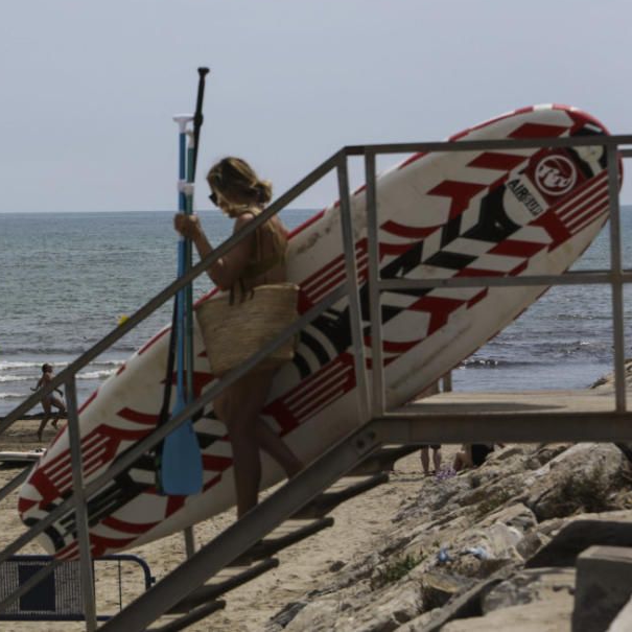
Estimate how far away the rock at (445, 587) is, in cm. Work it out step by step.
Opposite edges: (426, 605), (474, 577)
Physical size: about 31.7 cm
Size in the image = sqrt((474 - 426)^2 + (605 - 577)^2) = 56 px
Focal length: about 2570 px
Distance from the camera = focal length * physical size / size in the image = 2570 * 31.7 / 56 = 1454.8 cm
